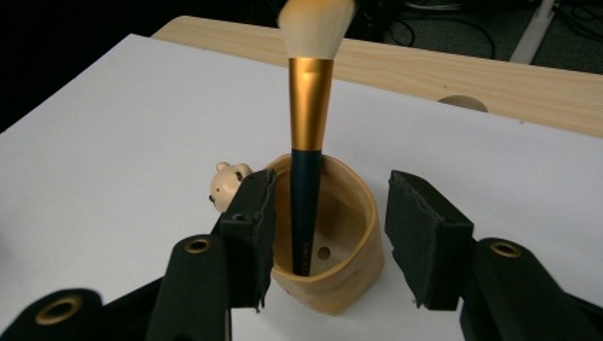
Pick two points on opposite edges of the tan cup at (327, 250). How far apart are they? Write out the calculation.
Physical size ≈ 9.2 cm
Edges: (323, 166), (331, 315)
Apparent size = √((331 - 323)² + (315 - 166)²) = 149 px
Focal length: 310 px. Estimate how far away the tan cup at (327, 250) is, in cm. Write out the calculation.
Depth = focal length × physical size / apparent size = 310 × 9.2 / 149 = 19.1 cm
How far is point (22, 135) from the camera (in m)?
0.451
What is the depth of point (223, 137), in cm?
32.4
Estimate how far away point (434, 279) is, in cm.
7.4
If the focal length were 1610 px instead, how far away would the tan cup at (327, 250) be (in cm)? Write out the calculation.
Depth = focal length × physical size / apparent size = 1610 × 9.2 / 149 = 99.4 cm
